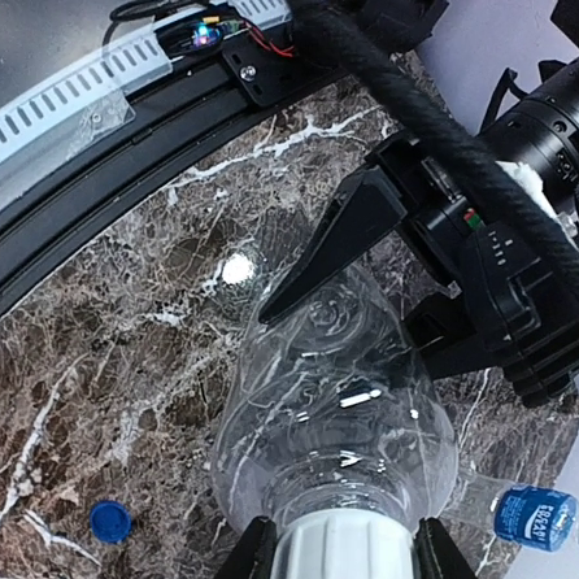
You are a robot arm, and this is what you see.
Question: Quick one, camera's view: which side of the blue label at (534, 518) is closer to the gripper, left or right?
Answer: left

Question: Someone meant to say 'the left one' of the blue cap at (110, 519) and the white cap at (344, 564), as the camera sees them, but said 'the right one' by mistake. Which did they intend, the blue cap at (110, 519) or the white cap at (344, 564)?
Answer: the blue cap

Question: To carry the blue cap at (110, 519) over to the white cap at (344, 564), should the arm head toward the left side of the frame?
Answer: no

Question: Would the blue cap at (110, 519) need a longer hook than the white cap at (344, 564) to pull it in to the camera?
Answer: yes

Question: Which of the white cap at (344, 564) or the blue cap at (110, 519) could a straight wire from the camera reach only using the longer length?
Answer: the blue cap

